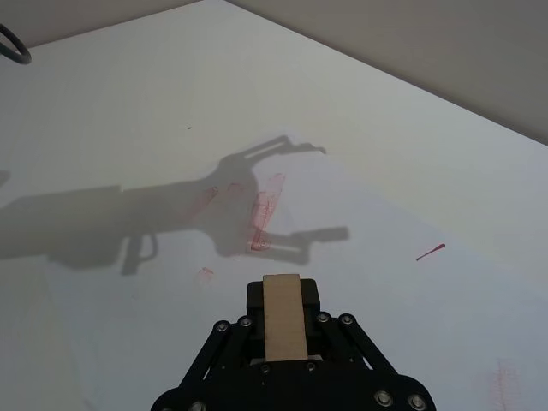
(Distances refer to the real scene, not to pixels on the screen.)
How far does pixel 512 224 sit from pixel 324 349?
143 mm

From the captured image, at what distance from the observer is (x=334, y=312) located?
17.6 centimetres

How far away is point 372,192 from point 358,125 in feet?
0.22

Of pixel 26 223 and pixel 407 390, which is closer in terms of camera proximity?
pixel 407 390

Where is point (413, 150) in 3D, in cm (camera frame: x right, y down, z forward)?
(10.0, -4.0, 24.2)

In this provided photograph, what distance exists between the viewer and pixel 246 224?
0.719 ft

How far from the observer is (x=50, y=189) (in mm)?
269

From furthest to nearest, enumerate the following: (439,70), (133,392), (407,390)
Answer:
1. (439,70)
2. (133,392)
3. (407,390)

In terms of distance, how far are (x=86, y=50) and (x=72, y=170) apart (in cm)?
22.1

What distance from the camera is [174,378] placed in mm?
167

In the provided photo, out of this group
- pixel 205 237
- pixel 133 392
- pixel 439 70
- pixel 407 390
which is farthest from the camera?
pixel 439 70

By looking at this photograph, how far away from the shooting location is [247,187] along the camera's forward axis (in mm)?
238

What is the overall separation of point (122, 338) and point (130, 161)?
14.6 centimetres

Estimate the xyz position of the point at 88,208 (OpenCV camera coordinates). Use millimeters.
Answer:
(-140, 2, 250)

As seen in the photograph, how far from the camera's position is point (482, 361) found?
156 mm

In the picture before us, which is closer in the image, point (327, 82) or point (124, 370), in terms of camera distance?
point (124, 370)

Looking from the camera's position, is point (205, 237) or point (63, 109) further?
point (63, 109)

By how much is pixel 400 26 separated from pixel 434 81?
0.190 ft

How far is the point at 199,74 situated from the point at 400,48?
19.4 centimetres

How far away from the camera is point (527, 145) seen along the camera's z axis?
0.777 ft

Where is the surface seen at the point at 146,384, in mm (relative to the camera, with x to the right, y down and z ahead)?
(-65, 90, 167)

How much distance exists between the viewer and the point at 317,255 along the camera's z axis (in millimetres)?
198

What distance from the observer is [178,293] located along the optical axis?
0.648ft
